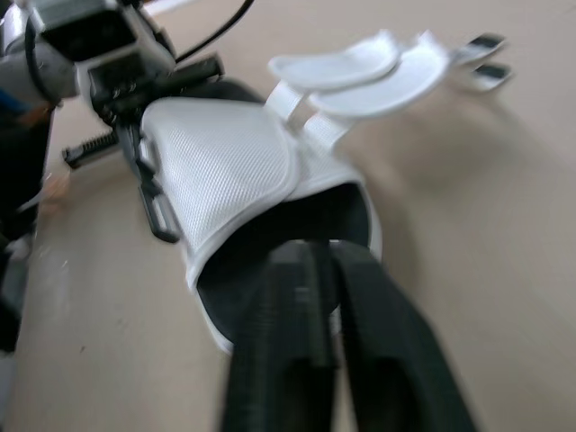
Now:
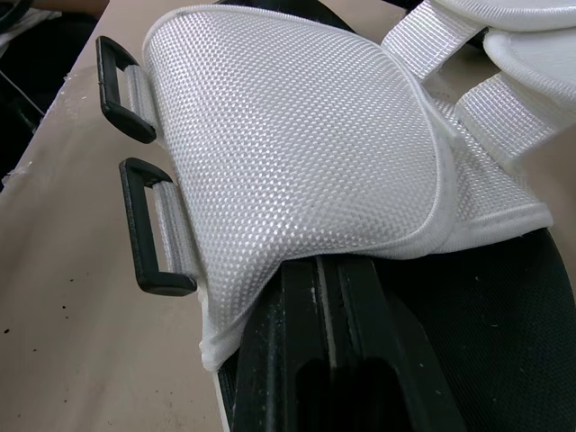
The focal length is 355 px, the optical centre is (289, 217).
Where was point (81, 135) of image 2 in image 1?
[82, 215]
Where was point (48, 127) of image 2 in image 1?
[51, 217]
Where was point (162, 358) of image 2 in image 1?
[195, 317]
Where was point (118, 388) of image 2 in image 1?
[173, 340]
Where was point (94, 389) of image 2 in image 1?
[158, 346]
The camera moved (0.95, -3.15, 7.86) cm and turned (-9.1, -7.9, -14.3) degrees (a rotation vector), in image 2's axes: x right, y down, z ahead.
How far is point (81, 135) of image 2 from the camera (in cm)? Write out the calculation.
In image 1: (82, 215)
Lens distortion: small
Without the rotation = (82, 215) rotated by (9.1, 7.9, 14.3) degrees = (152, 117)
Parallax in x = 152 - 81 = 71 px
Pixels from centre = 152 - 289 = -137 px
Depth = (focal length * move right - pixels from centre * move ahead) / parallax = (355 * 0.95 - (-137) * 7.86) / 71 = (337.25 - (-1076.82)) / 71 = 1414.07 / 71 = 19.9 cm
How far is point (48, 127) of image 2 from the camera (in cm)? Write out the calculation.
In image 1: (51, 217)
Lens distortion: small
Without the rotation = (51, 217) rotated by (9.1, 7.9, 14.3) degrees = (125, 113)
Parallax in x = 125 - 48 = 77 px
Pixels from centre = 125 - 289 = -164 px
Depth = (focal length * move right - pixels from centre * move ahead) / parallax = (355 * 0.95 - (-164) * 7.86) / 77 = (337.25 - (-1289.04)) / 77 = 1626.29 / 77 = 21.1 cm
